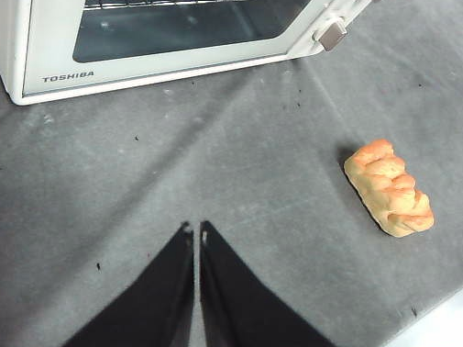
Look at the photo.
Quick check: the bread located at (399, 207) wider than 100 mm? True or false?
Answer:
false
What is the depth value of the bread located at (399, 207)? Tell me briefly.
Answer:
Its depth is about 427 mm.
